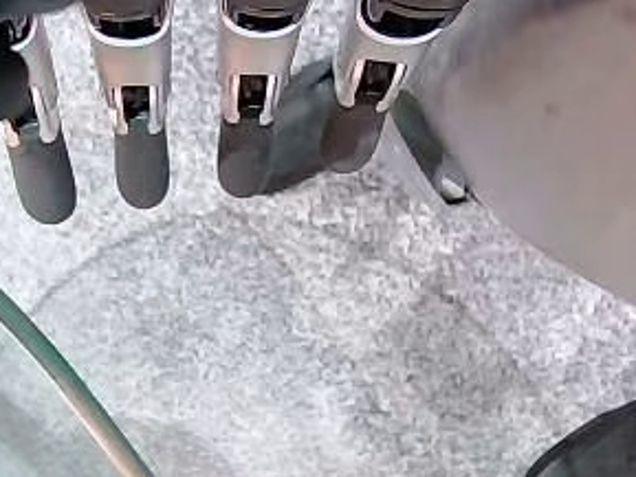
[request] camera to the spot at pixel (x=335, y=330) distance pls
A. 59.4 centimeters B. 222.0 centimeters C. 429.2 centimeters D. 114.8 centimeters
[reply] A
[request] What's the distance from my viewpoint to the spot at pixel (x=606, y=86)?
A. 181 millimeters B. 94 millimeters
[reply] B
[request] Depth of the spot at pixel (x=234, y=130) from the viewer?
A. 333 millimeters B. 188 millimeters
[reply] B
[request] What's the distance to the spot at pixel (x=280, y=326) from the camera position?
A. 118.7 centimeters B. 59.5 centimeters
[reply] B
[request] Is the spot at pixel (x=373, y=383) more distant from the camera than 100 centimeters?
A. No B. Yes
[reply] A
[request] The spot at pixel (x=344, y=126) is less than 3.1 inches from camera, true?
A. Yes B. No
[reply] B
